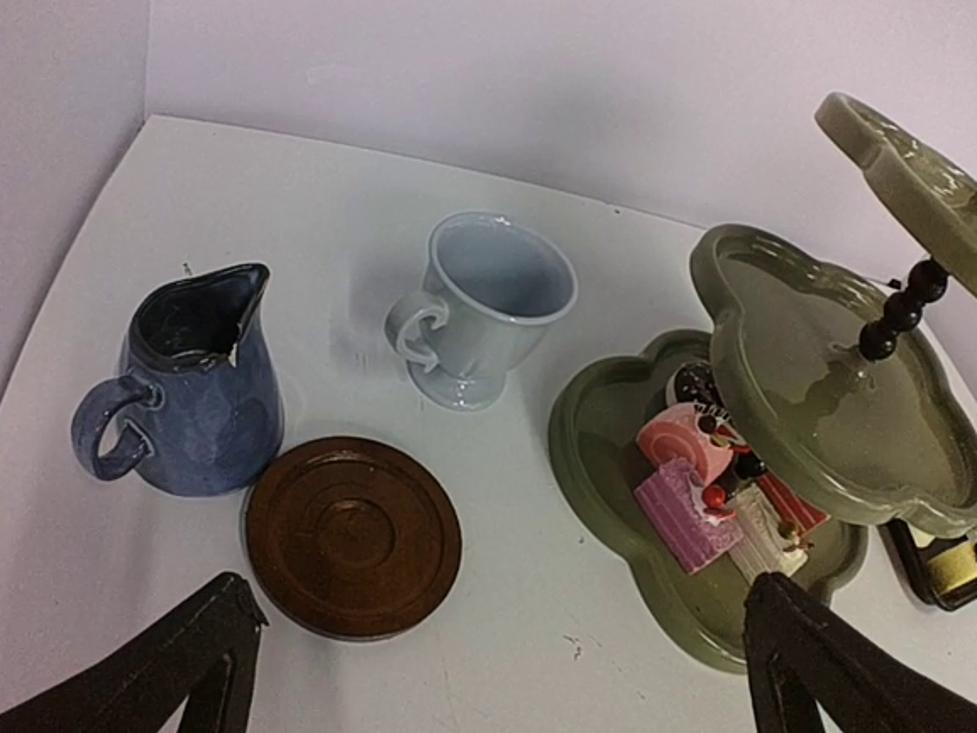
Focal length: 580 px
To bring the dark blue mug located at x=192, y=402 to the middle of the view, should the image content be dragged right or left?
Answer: right
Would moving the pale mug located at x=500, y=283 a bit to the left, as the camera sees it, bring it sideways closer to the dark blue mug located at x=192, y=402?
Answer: yes
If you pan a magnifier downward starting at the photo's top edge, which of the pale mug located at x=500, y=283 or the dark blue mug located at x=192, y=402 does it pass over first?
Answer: the pale mug
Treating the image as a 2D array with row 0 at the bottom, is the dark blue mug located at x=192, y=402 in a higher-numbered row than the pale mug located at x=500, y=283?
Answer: no
